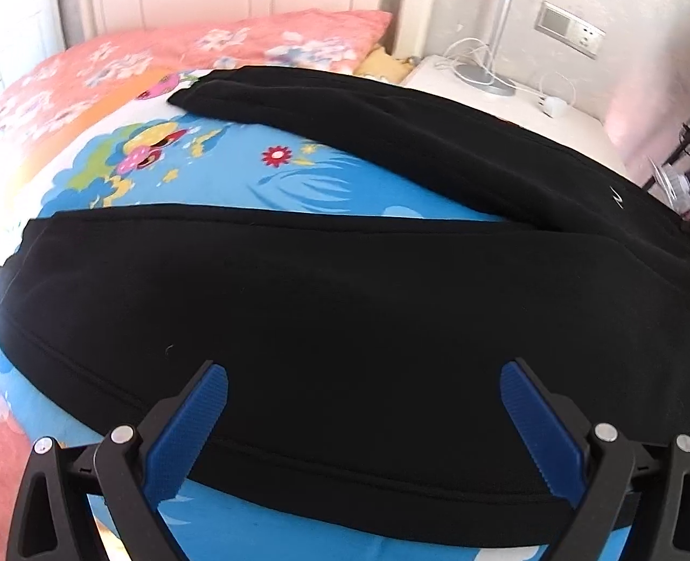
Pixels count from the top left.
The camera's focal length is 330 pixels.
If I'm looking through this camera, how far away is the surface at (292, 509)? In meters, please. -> About 0.151 m from the camera.
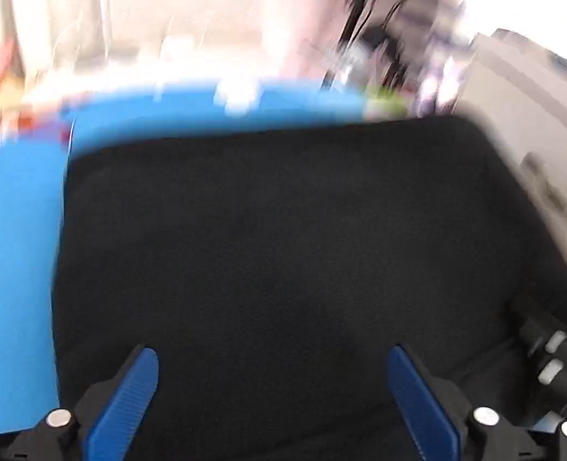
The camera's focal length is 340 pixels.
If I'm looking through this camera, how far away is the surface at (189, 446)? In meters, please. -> About 0.103 m from the camera.
